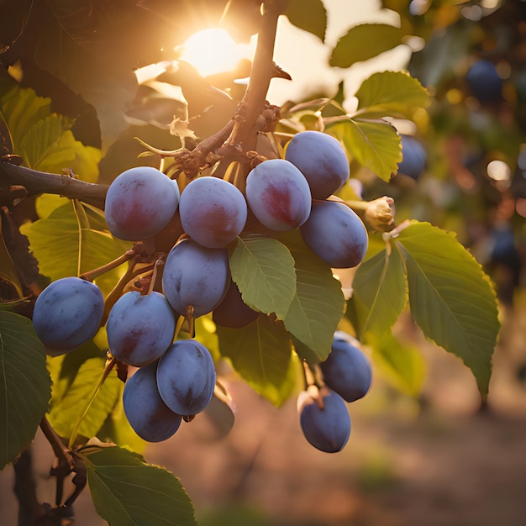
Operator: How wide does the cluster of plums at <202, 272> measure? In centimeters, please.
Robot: 17.0 cm.
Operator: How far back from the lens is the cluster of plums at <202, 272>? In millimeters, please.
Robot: 405 mm.
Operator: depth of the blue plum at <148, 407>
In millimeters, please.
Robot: 435 mm.
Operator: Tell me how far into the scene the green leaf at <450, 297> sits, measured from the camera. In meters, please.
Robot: 0.494 m.
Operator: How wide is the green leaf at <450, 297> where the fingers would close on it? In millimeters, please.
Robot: 48 mm.
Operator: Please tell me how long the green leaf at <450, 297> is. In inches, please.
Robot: 4.2 in.
